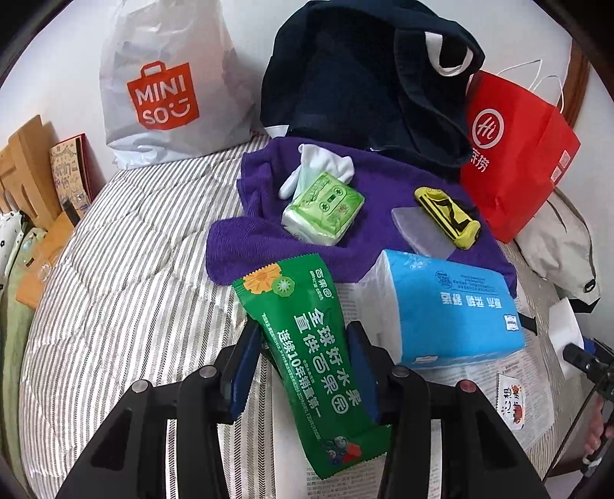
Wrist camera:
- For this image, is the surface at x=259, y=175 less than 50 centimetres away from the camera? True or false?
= true
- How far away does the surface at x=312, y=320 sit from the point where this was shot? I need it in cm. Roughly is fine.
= 12
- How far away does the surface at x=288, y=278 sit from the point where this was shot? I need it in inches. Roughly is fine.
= 5
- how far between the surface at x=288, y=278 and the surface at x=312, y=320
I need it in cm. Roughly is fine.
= 3
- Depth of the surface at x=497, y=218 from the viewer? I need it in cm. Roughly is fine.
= 29
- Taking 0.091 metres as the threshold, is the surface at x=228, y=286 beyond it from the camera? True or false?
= true
